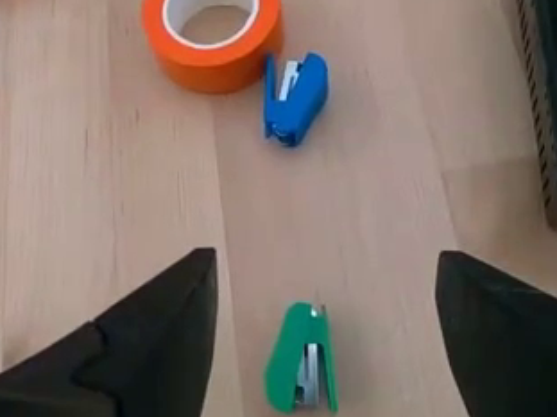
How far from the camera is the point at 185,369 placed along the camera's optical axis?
8.3 cm

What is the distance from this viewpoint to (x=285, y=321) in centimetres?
21.6

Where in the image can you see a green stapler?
(303, 358)

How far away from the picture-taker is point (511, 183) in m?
0.238

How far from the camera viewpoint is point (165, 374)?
0.240 feet

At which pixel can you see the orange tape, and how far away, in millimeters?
[214, 18], 272 millimeters

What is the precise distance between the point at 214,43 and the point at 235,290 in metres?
0.116

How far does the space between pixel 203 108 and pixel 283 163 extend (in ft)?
0.150

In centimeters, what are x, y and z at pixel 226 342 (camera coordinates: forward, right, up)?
(22.9, -2.0, -5.2)

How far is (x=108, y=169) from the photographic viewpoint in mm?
254

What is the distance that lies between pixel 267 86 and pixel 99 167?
3.23 inches

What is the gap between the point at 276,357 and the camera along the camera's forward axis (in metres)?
0.211

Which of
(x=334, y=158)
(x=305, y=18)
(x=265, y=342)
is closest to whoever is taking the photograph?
(x=265, y=342)

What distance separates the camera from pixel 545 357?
0.072 metres

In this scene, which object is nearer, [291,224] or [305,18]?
[291,224]

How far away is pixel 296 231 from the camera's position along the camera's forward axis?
0.240 metres

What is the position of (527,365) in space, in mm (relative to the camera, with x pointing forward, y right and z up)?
(77, 32, -20)

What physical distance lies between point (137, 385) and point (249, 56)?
0.644ft
